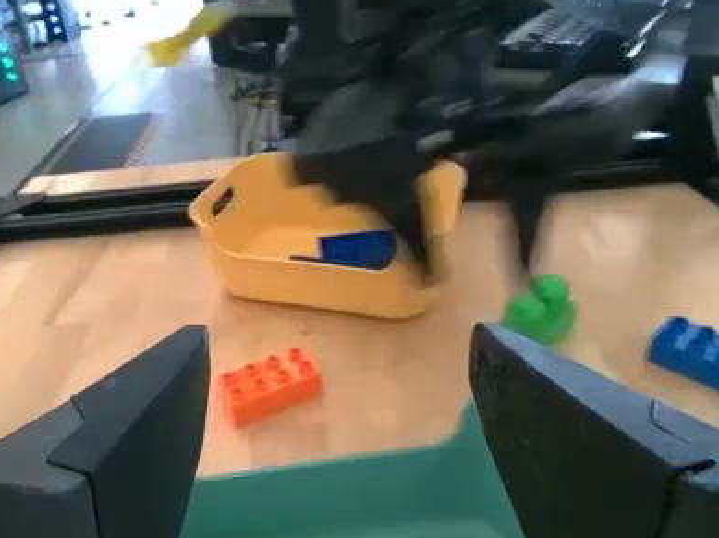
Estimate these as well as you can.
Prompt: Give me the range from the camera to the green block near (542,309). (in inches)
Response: approx. 15.6 inches

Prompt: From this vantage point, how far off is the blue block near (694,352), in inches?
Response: approx. 14.4 inches

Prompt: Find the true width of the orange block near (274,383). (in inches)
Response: approx. 1.3 inches

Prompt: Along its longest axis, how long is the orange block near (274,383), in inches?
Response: approx. 2.4 inches

